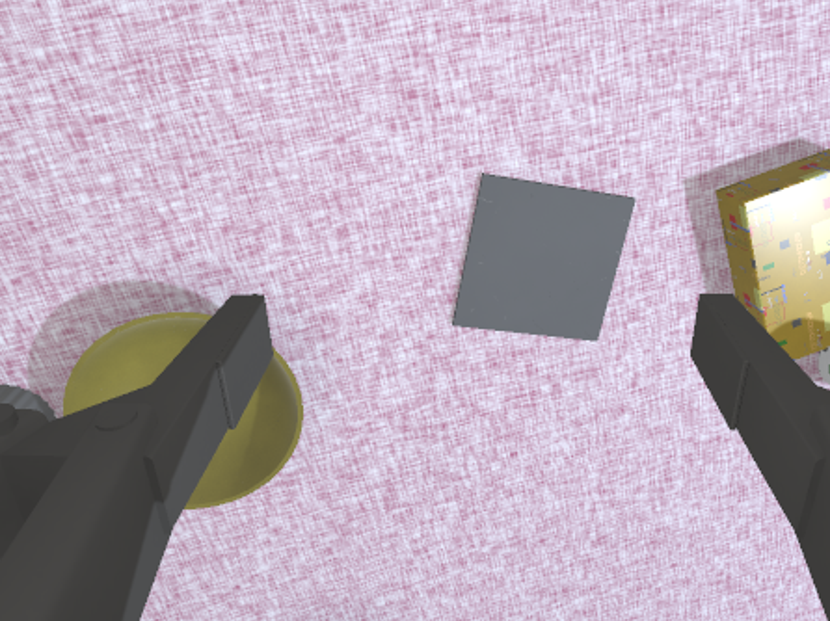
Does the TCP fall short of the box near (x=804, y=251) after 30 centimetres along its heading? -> No.
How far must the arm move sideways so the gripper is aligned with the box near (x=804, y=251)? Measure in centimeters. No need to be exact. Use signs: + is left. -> -20
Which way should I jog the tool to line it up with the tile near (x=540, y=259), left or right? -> right
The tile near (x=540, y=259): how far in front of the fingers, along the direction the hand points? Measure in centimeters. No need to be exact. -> 25
